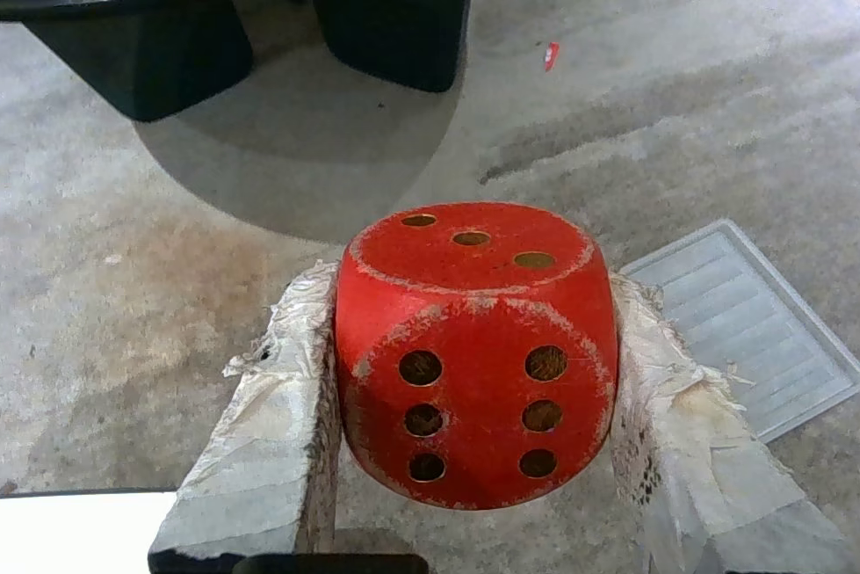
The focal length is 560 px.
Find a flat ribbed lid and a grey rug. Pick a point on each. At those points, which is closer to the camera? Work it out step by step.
Flat ribbed lid: at (745, 326), depth ~ 72.1 cm
Grey rug: at (120, 264), depth ~ 86.3 cm
Comparison: 72.1 < 86.3
Closer: flat ribbed lid
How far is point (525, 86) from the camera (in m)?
0.932
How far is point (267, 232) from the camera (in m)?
0.860
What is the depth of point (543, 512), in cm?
65.3
